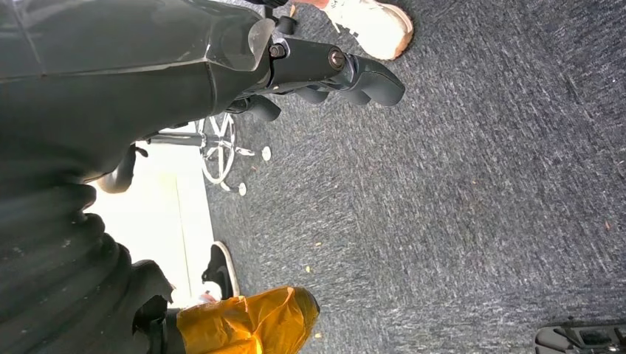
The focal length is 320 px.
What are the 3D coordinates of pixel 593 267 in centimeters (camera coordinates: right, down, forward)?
(38.3, 12.7, 43.1)

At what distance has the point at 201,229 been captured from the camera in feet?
4.38

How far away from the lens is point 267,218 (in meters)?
0.99

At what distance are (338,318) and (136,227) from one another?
97.2cm

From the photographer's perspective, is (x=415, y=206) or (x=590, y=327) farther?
(x=415, y=206)

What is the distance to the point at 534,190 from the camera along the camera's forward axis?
482 mm

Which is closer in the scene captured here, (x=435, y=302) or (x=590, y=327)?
(x=590, y=327)

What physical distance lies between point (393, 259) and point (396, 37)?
45.1cm

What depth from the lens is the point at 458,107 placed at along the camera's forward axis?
570 mm

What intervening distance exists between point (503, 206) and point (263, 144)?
70.9 cm

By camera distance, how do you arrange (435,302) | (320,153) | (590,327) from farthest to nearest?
(320,153), (435,302), (590,327)

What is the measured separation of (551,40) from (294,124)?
0.60 metres

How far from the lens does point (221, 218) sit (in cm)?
121.8

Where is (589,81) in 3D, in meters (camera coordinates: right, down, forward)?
(0.383, -0.129, 0.438)

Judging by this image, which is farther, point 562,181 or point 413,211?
point 413,211

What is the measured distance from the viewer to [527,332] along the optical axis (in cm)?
48.4

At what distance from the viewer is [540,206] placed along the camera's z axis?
47.6cm

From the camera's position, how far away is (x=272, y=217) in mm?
978

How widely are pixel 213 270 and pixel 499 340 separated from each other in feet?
3.27

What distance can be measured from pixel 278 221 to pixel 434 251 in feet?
1.60

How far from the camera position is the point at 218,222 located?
1.24 m

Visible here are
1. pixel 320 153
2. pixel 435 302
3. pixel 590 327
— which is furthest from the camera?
pixel 320 153

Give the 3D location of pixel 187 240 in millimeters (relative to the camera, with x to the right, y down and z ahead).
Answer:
(-558, 295, 1410)
